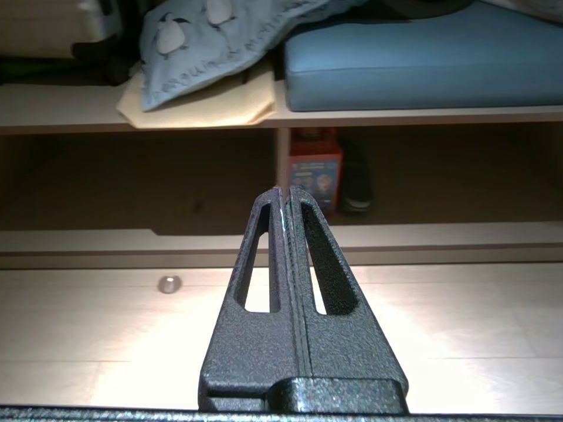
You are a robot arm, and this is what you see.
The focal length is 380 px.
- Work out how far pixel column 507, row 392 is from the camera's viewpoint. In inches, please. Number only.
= 30.8
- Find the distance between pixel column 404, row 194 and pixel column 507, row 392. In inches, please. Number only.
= 20.3
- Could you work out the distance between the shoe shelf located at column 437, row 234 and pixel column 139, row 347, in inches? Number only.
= 29.8
